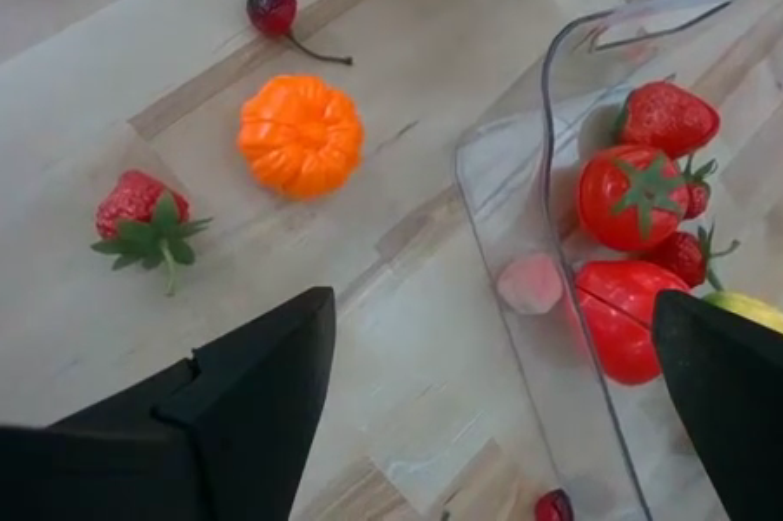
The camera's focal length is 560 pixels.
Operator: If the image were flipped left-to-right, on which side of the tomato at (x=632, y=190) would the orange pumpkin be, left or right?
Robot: Right.
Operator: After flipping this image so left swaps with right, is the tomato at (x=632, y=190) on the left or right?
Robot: Left.
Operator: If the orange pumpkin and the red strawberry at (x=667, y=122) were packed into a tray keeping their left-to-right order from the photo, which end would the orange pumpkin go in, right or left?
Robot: Left.
